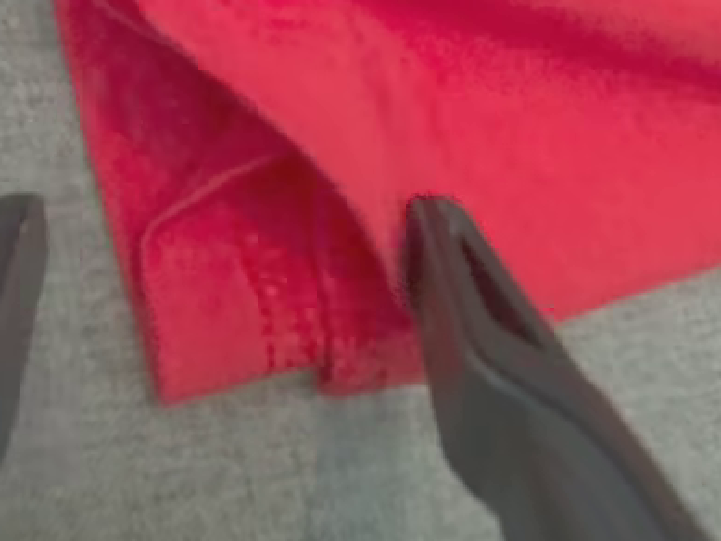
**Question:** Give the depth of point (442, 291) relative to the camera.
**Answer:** It's roughly 91 millimeters from the lens.

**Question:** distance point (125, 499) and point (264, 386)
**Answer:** Estimated: 21 millimeters.

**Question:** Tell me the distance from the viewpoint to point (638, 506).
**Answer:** Point (638, 506) sits about 73 millimeters away.

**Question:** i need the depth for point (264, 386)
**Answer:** Close to 109 millimeters.

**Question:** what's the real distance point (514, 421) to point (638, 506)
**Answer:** 12 millimeters

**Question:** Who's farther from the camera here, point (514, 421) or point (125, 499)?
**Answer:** Looks like point (125, 499).

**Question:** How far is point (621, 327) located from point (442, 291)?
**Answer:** Roughly 49 millimeters.

